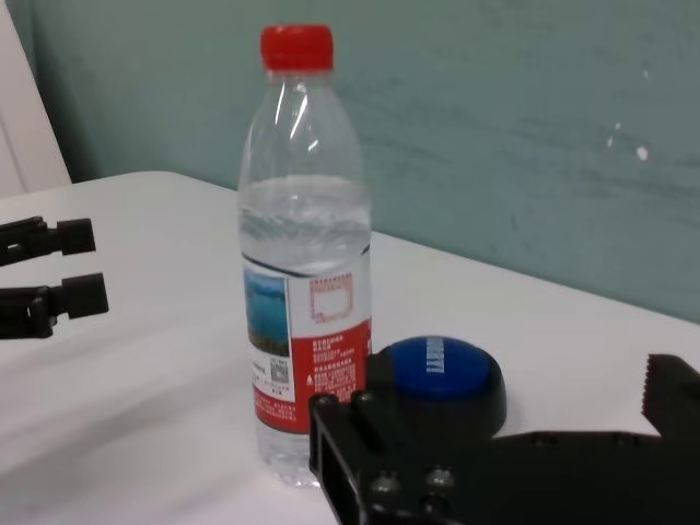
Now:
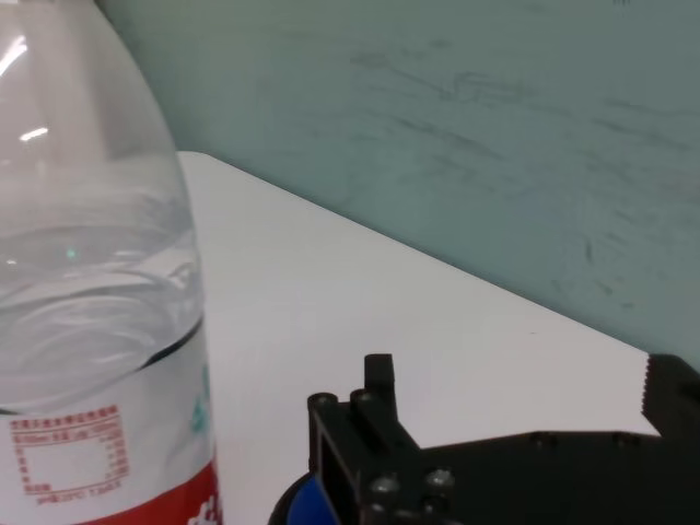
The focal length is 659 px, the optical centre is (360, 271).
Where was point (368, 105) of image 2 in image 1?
hidden
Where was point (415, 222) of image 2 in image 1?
[379, 213]
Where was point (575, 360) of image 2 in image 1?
[513, 292]
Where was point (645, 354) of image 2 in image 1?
[557, 285]
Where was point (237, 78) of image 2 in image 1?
[207, 107]
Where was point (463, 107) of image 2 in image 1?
[415, 125]
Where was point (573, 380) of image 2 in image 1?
[514, 303]
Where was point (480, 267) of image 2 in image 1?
[434, 241]
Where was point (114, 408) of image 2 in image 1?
[344, 274]
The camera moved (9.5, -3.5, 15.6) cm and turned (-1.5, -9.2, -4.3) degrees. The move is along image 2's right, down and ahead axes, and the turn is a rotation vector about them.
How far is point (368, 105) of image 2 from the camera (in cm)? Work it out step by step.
Same point in image 1: hidden, so can't triangulate
Estimated depth ≈ 56.0 cm
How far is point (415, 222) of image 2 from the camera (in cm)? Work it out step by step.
Same point in image 1: (379, 213)
Lens distortion: small
Corrected for the turn = (379, 213) rotated by (1.5, 9.2, 4.3) degrees = (492, 200)
Disparity in x = 492 - 415 = 77 px
Pixels from centre = 492 - 360 = 132 px
Depth = (focal length * move right - pixels from centre * move ahead) / disparity = (659 * 9.5 - 132 * 15.6) / 77 = (6260.5 - 2059.2) / 77 = 4201.3 / 77 = 54.6 cm
